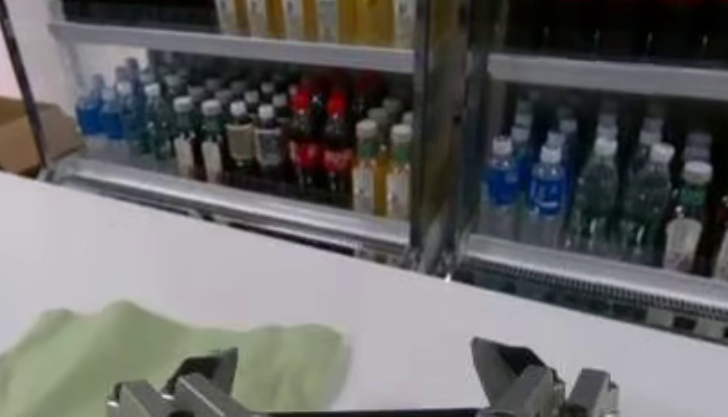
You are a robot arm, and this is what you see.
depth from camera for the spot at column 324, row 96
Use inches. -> 47 in.
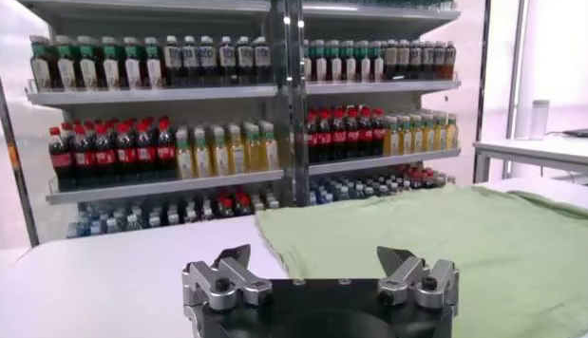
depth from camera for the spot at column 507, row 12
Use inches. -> 91 in.
